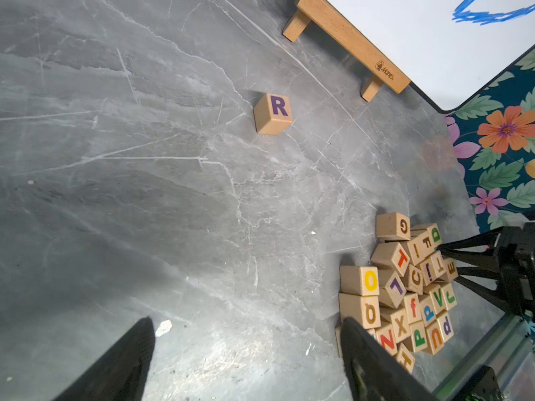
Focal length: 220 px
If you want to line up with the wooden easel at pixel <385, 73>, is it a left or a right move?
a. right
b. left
a
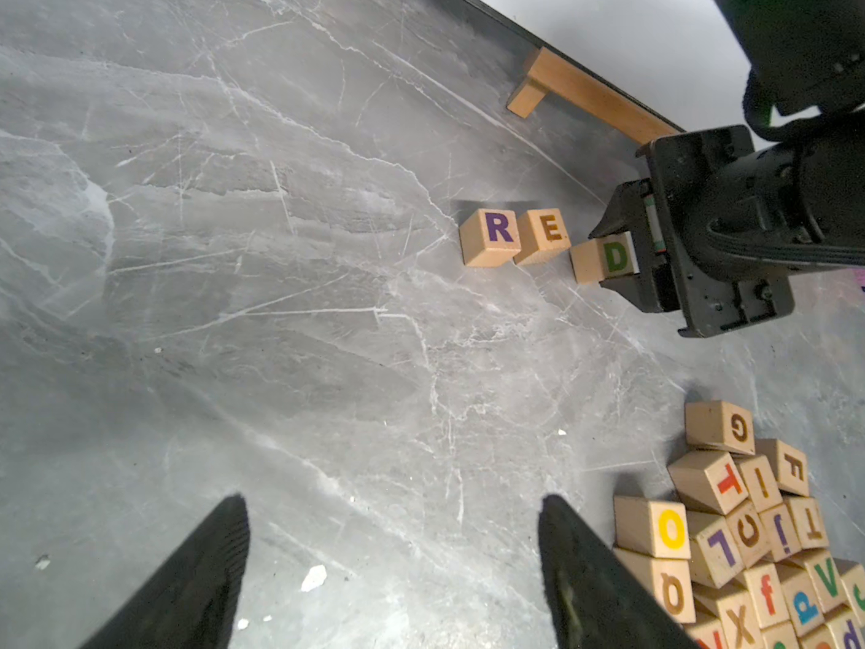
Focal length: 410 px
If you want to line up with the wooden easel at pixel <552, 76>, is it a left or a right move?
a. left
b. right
b
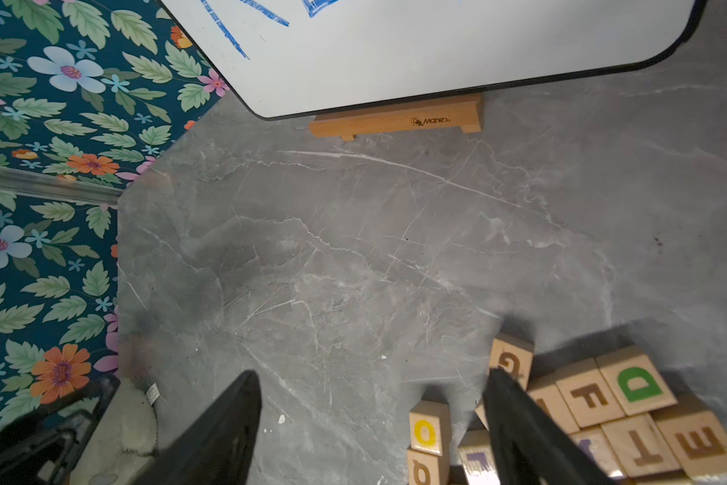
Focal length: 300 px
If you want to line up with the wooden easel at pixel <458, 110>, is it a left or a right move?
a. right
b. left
a
